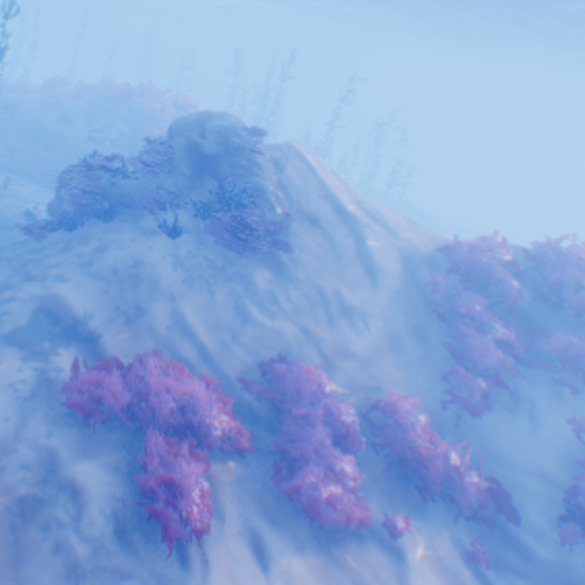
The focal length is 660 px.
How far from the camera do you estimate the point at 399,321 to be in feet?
46.5

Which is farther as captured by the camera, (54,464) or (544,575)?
(544,575)

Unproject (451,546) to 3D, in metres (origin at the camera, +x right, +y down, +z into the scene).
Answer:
(2.20, 3.64, 11.45)

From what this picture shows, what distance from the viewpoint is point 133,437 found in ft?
31.0

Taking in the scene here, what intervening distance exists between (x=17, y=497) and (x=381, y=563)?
5.06 m

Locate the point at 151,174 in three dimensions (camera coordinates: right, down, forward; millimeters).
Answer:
(-3269, -2738, 14774)

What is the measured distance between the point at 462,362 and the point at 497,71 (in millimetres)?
57462

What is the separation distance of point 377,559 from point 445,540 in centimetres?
160

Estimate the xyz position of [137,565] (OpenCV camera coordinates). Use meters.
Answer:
(-1.90, 3.13, 8.26)

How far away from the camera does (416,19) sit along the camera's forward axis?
146 feet

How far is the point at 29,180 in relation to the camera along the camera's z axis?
916 inches

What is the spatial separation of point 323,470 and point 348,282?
461 centimetres

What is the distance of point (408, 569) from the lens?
34.6 ft

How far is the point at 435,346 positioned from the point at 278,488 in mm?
5590

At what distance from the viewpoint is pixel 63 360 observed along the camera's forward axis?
10339 mm

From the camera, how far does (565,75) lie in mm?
56254

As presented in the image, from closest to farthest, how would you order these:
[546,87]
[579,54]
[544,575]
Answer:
1. [544,575]
2. [579,54]
3. [546,87]

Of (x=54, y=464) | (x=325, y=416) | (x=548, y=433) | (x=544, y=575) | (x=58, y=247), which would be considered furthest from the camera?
(x=548, y=433)

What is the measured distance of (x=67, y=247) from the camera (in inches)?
505

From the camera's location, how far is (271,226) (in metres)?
13.5

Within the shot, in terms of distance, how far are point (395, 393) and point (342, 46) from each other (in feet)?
231

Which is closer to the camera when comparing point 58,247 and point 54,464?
point 54,464

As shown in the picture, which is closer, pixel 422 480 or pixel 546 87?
pixel 422 480
